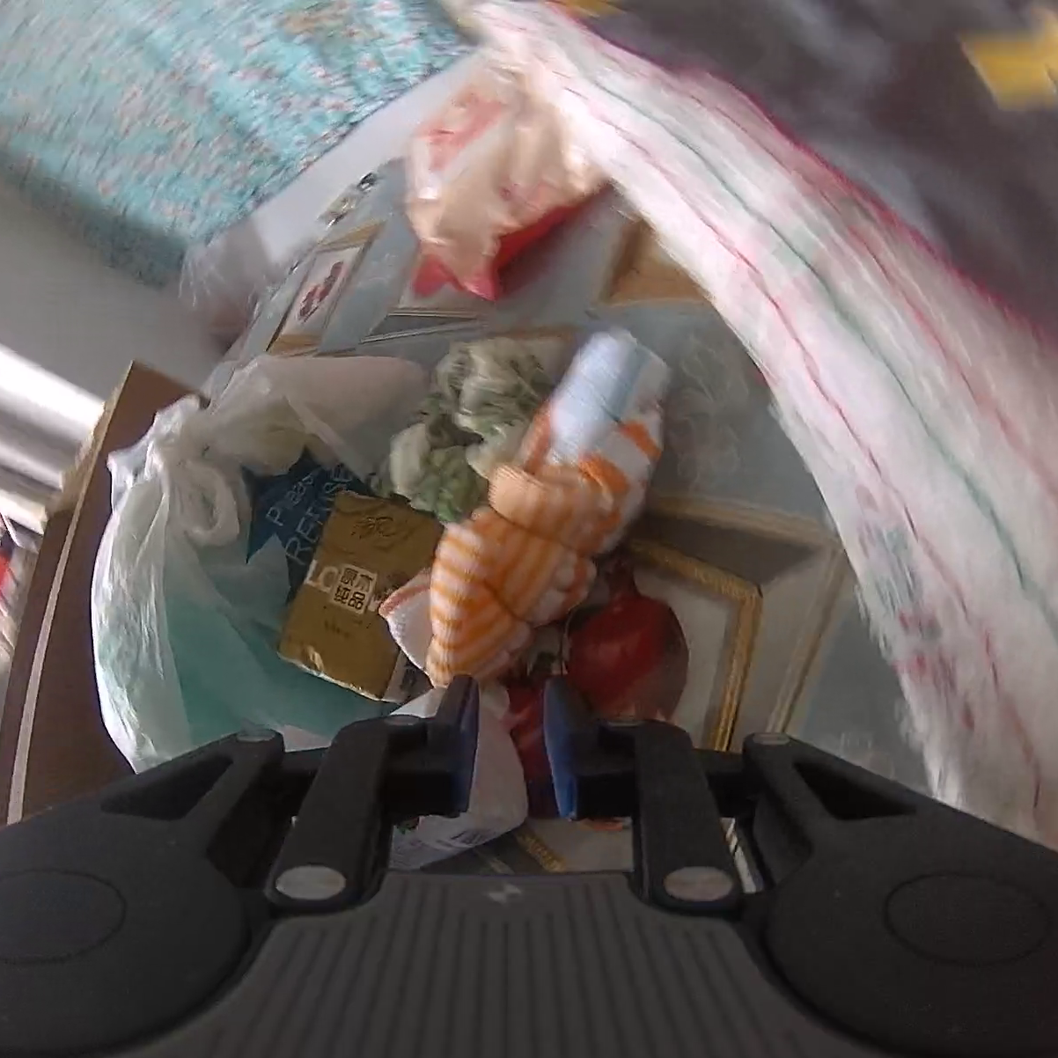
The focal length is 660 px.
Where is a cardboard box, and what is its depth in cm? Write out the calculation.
Pixel: (375, 546)
Endpoints: (330, 679), (403, 505)
Apparent size = √((403 − 330)² + (679 − 505)²) = 189 px
True size ≈ 7.2 cm
Distance from the camera = focal length × true size / apparent size = 660 × 7.2 / 189 = 25.1 cm
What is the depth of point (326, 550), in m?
0.251
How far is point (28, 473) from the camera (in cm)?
154.4
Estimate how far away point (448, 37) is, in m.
1.266
